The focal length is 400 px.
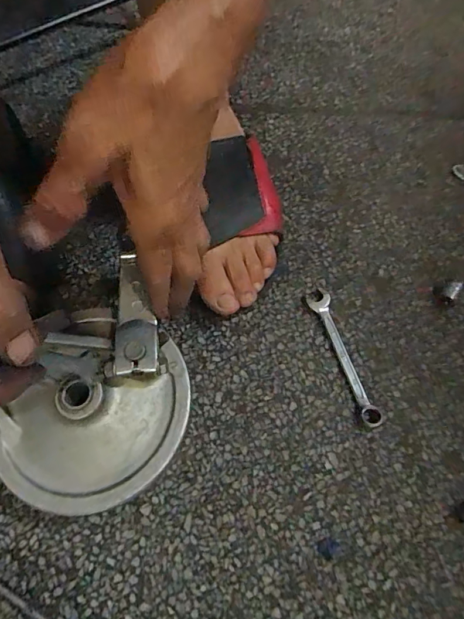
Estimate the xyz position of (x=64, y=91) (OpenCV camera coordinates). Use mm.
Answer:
(-187, -243, 449)

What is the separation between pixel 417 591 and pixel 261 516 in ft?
0.360

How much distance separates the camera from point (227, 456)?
29.4cm

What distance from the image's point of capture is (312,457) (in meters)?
0.294

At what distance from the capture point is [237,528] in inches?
10.88

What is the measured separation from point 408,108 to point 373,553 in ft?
1.399

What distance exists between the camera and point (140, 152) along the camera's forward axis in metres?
0.165

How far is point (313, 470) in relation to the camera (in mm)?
290

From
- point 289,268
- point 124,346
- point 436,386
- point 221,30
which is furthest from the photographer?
point 289,268

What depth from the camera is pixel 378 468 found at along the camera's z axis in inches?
11.49

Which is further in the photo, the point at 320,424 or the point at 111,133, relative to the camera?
the point at 320,424

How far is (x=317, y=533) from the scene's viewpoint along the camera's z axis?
275 mm

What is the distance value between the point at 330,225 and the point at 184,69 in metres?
0.244

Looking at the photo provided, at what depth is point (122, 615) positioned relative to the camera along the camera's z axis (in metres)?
0.258

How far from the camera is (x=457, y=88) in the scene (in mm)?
458

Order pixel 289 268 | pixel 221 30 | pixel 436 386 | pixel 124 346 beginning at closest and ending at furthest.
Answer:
pixel 221 30, pixel 124 346, pixel 436 386, pixel 289 268

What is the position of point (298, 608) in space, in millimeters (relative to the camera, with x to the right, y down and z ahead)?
(43, 192, 259)

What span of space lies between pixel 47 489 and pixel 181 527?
3.68 inches

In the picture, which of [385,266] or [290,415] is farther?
[385,266]

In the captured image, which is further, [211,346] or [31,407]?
[211,346]

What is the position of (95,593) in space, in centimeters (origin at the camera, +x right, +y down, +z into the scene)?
(-8.9, 18.5, 26.2)

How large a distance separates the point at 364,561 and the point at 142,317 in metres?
0.219

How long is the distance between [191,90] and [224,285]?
0.561 feet
